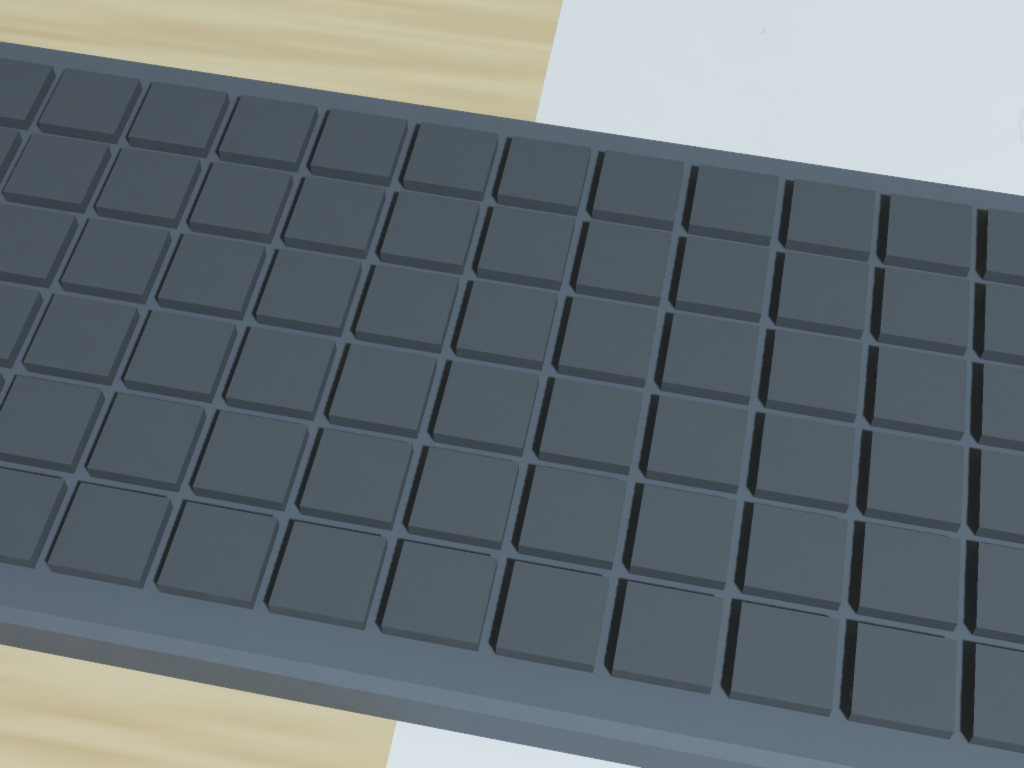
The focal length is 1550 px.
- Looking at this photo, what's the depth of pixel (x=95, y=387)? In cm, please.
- 28.0 centimeters
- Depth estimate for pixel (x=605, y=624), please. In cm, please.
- 25.5 centimeters
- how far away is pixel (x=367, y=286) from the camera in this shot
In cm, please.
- 29.4 centimeters
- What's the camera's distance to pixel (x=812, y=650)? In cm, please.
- 24.9 centimeters
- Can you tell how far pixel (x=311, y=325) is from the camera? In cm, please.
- 28.6 centimeters
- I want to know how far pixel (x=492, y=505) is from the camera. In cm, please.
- 26.4 centimeters
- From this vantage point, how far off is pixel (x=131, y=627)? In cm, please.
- 25.3 centimeters
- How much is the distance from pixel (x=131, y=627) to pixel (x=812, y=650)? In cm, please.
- 11.1 centimeters
